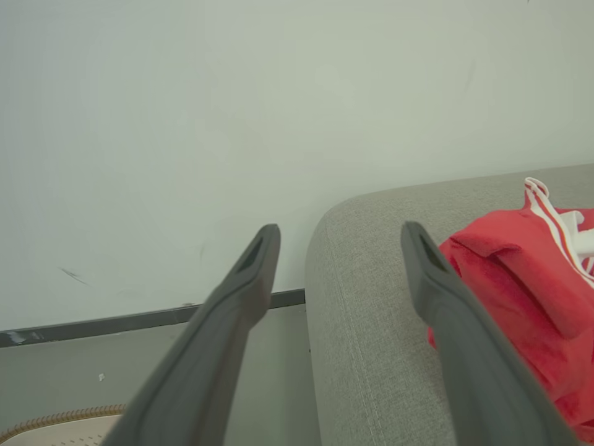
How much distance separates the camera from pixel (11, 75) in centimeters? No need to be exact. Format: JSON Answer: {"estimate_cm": 42}
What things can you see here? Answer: A grey upholstered piece of furniture, a red and white cloth item, a pale wall with a dark baseboard, a grey floor, part of a beige item with a braided-looking edge, and two gripper fingers.
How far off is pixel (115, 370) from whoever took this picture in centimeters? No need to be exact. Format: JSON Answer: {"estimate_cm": 63}
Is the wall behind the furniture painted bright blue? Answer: No, it's a pale whitish colour.
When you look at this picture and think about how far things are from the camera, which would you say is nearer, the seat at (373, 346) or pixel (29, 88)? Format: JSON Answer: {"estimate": "seat at (373, 346)"}
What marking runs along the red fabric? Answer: It has white stripes or trim running along it.
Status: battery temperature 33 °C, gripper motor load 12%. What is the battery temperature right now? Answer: 33 °C
